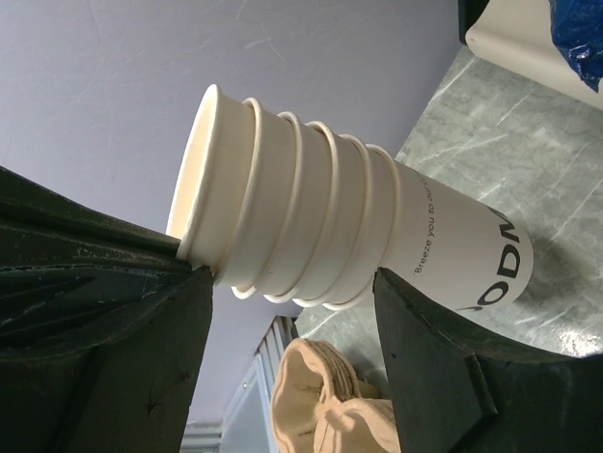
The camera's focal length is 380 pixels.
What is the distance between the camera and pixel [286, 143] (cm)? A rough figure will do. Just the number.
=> 14
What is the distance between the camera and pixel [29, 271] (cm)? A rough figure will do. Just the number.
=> 10
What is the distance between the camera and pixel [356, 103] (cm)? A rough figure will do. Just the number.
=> 40
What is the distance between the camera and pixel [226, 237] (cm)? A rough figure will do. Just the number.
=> 13
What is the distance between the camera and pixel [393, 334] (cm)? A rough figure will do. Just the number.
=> 11
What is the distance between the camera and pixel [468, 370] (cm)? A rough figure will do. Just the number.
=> 6
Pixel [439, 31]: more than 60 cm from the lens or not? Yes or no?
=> No
